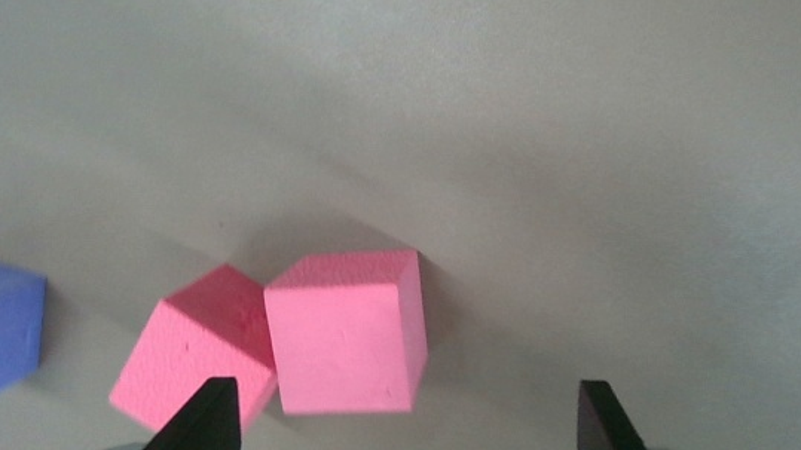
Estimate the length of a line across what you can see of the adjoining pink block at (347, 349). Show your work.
True size ≈ 7.6 cm
Endpoints: (342, 255), (351, 412)
Size in pixels = √((351 − 342)² + (412 − 255)²) = 157 px
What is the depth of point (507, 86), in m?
0.284
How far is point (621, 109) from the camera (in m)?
0.281
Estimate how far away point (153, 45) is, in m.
0.299
